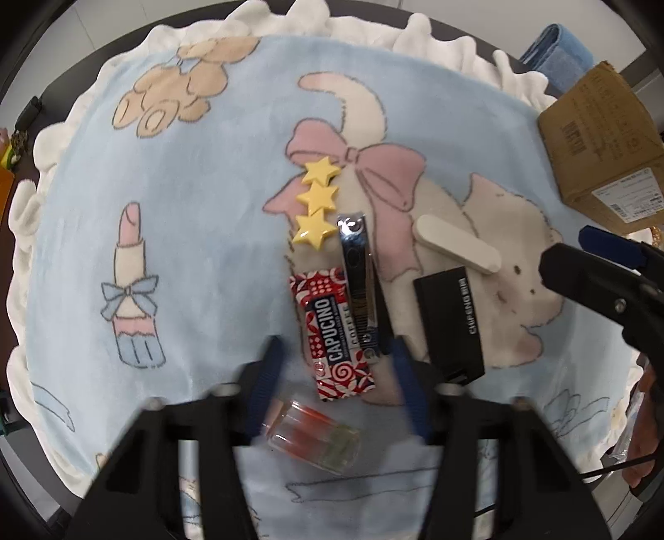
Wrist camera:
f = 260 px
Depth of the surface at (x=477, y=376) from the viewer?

Approximately 0.114 metres.

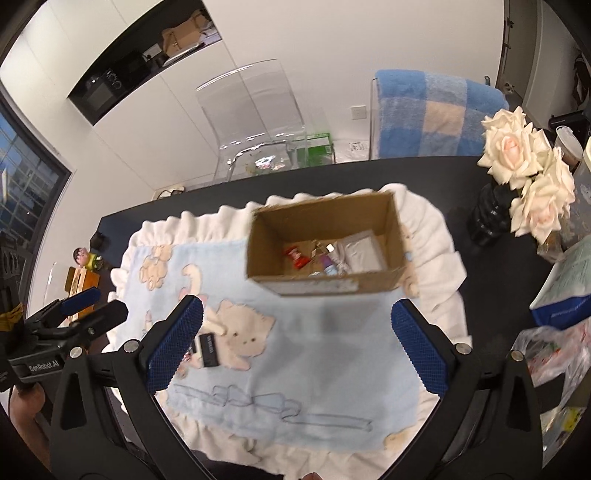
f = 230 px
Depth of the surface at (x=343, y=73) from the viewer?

Approximately 0.834 metres.

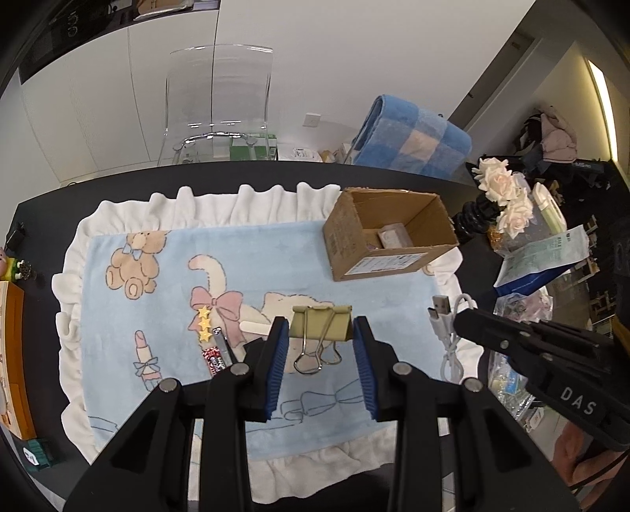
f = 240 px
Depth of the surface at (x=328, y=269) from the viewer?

Approximately 0.393 metres.

